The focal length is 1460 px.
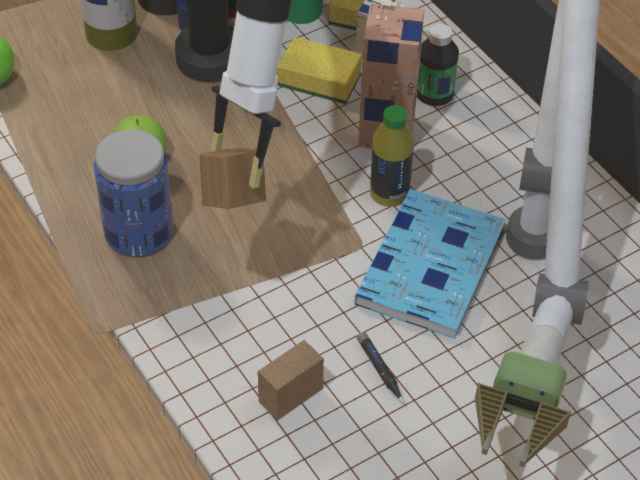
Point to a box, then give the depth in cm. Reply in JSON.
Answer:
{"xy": [389, 66], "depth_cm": 187.0}

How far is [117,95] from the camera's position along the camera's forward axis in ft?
6.717

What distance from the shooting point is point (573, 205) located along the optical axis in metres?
1.676

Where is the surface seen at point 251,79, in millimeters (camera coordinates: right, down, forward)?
(-73, -172, 1570)

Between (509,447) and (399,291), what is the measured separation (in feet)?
0.803

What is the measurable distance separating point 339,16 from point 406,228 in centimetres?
41.3

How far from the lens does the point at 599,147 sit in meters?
1.963

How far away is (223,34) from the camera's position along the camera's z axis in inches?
80.14

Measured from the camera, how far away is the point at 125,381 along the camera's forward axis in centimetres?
282.6

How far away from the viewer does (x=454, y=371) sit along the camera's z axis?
1.752 metres

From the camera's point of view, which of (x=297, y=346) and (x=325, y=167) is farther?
(x=325, y=167)

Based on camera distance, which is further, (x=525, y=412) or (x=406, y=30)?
(x=406, y=30)

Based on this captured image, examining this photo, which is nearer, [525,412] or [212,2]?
[525,412]

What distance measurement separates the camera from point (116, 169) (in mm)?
1754

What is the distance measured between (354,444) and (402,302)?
0.666ft

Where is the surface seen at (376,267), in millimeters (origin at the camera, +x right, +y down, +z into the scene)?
(71, 34, 1830)

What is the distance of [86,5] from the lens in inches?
80.88

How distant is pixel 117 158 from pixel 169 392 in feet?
0.947
